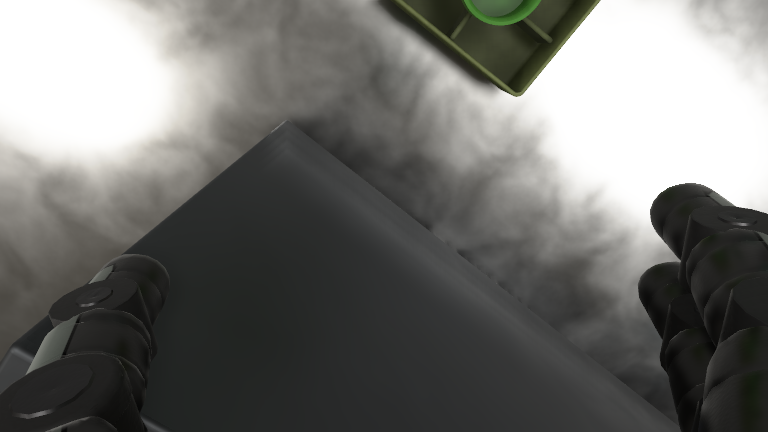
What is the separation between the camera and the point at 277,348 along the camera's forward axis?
163 millimetres

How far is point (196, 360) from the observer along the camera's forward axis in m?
0.14

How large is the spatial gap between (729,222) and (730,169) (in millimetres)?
381

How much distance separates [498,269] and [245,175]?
27.0 centimetres

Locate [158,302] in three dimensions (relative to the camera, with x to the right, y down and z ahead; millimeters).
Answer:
(-59, 23, 120)

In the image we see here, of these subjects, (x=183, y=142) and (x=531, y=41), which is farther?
(x=183, y=142)

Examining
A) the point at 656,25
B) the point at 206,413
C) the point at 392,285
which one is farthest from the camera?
the point at 656,25

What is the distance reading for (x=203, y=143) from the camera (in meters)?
0.39

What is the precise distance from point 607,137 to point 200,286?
350 millimetres

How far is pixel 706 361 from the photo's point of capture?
0.294 feet

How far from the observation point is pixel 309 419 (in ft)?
0.49

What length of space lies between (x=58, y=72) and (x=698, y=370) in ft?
1.50

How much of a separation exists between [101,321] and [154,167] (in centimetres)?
34.2

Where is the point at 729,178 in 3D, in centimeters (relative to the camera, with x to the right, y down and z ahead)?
(30.0, -3.3, 39.7)

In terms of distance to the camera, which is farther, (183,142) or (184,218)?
(183,142)

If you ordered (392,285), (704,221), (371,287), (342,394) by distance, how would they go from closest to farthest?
(704,221) < (342,394) < (371,287) < (392,285)

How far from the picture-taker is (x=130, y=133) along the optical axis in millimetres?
389

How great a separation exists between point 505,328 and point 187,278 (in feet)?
0.85

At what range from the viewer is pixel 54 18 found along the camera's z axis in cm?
35.7

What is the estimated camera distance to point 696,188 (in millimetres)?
112

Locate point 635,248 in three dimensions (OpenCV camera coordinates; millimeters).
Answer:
(233, 30, 423)

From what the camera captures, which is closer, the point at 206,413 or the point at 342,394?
the point at 206,413

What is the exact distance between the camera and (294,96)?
1.234 ft
